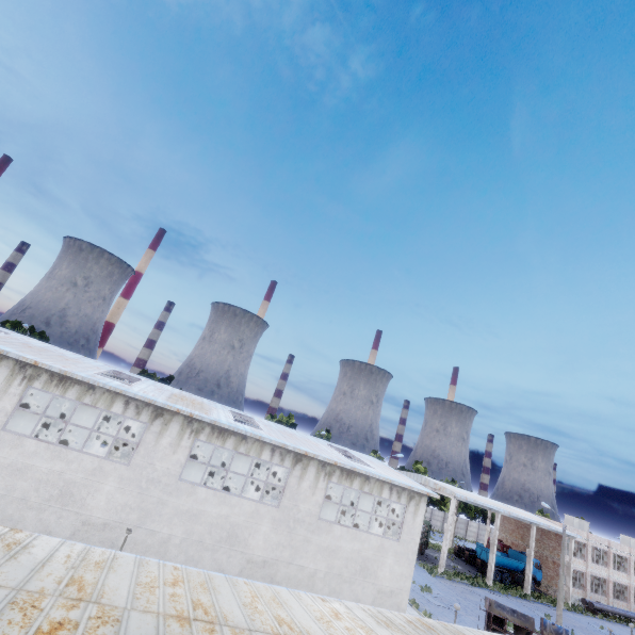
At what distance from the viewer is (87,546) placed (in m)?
8.10

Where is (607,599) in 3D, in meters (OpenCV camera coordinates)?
(39.53, 38.50, 47.20)

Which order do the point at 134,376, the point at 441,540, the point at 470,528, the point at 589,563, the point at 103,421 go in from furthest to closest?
the point at 470,528 > the point at 441,540 > the point at 589,563 > the point at 103,421 > the point at 134,376

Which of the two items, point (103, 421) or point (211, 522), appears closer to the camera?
point (211, 522)

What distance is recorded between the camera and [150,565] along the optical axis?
8.14m

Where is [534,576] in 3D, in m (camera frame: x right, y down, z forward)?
(28.07, 33.71, 44.82)

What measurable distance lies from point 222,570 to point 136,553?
13.7ft

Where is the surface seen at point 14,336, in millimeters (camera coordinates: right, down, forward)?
(-18510, 1192, 20834)

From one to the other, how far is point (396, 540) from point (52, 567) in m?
19.5

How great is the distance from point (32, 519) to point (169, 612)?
13.7 meters

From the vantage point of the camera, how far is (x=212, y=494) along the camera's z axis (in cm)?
1774

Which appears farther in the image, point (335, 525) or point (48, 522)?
point (335, 525)

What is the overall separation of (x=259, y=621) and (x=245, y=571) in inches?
509

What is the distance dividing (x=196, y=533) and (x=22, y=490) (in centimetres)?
787

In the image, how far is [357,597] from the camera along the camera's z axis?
19337 mm

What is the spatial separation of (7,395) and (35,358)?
187 centimetres

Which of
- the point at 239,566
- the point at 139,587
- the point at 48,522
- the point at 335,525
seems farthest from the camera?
the point at 335,525

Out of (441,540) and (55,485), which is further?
(441,540)

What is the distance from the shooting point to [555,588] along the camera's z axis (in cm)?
4558

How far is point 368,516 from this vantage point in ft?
86.9

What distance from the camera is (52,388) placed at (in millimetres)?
16205

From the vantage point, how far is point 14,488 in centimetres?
1503

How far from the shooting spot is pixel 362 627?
8.40 metres
